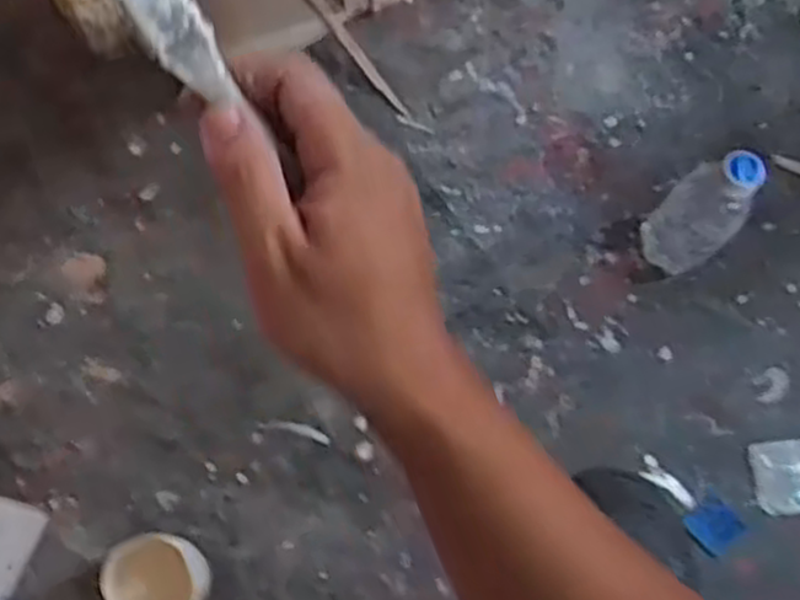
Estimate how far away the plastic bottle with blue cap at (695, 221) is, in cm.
76.0
